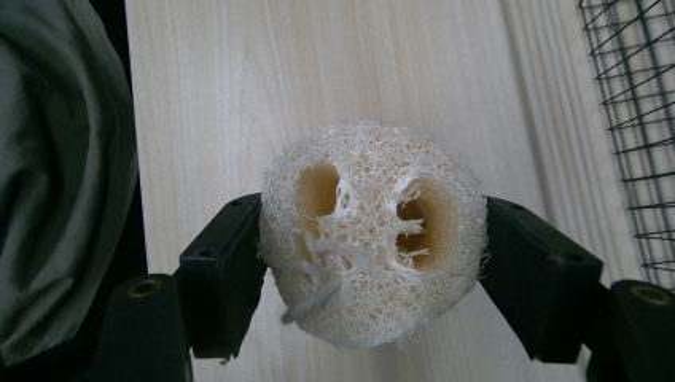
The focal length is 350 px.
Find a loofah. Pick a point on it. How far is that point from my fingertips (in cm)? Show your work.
Where the fingertips would meet: at (364, 211), depth ≈ 11.2 cm
Loofah: at (373, 239), depth ≈ 8.0 cm
Forward = object depth - fingertip depth = 8.0 - 11.2 = -3.2 cm
Right of the fingertips ≈ 0.0 cm
Down from the fingertips ≈ 0.5 cm
Distance = √(forward² + right² + down²) = √((-3.2)² + 0.0² + 0.5²) = 3.2 cm
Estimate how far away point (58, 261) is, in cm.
24.2
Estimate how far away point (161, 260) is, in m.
0.18
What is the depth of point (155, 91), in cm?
19.6
